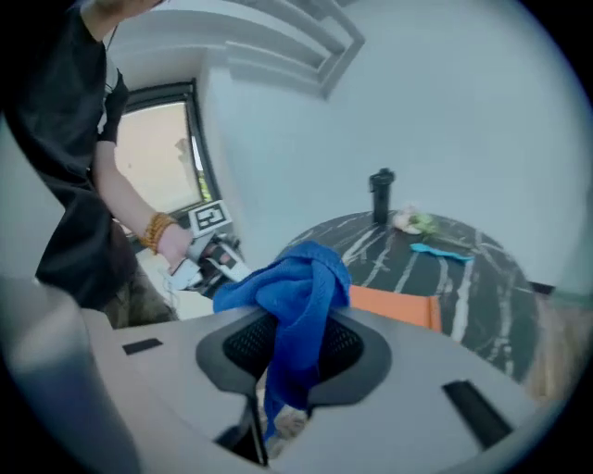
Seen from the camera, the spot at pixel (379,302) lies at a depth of 18 centimetres.
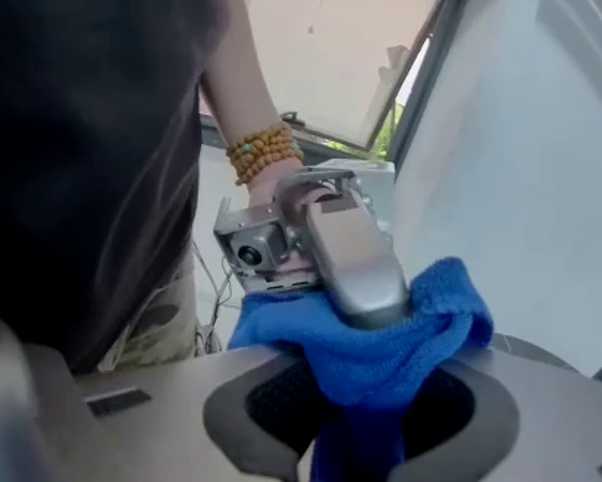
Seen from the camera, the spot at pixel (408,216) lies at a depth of 61 centimetres.
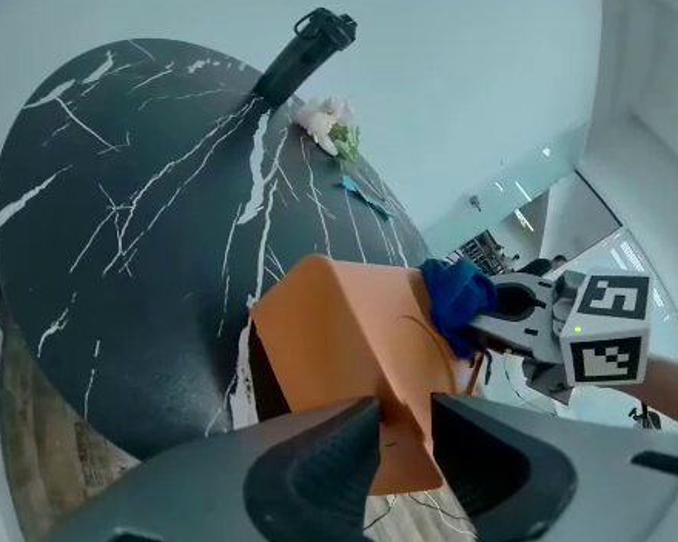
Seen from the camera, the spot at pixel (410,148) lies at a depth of 134 centimetres.
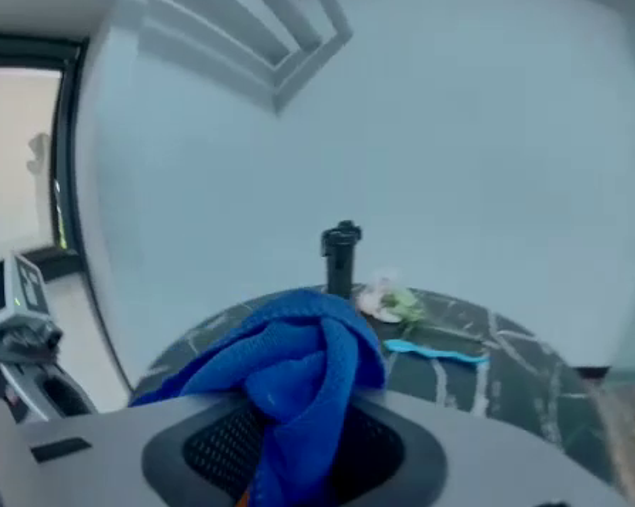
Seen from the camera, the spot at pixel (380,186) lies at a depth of 110 centimetres.
